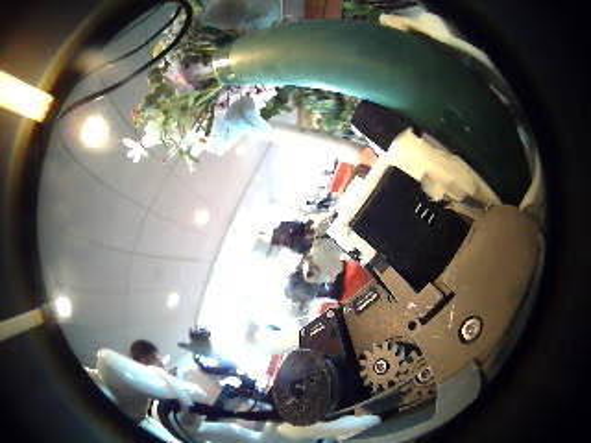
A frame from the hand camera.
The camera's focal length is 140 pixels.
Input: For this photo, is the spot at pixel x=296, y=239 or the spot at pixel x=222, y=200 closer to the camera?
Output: The spot at pixel x=296, y=239 is nearer the lens.
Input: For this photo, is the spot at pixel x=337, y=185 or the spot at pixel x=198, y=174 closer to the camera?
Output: The spot at pixel x=198, y=174 is nearer the lens.
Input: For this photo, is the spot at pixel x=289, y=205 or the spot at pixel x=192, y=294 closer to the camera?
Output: The spot at pixel x=192, y=294 is nearer the lens.
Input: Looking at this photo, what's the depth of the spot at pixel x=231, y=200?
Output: About 3.10 meters.
